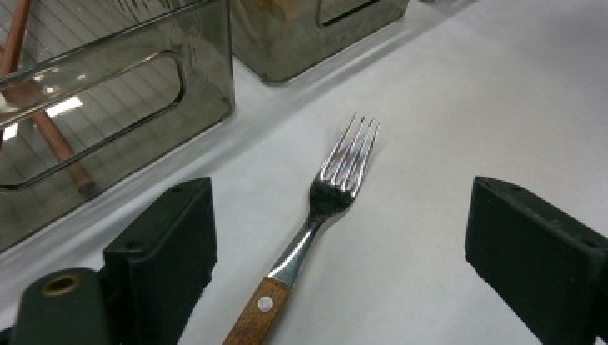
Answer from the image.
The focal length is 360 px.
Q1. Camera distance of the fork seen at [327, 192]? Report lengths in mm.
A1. 191 mm

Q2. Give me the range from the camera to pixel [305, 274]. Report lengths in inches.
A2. 6.6 in

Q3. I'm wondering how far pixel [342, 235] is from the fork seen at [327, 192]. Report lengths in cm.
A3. 2.5 cm

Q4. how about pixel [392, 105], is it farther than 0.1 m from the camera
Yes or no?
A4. yes

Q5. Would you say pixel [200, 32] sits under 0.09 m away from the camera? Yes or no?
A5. no

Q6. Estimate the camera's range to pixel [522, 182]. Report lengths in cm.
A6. 21.0 cm

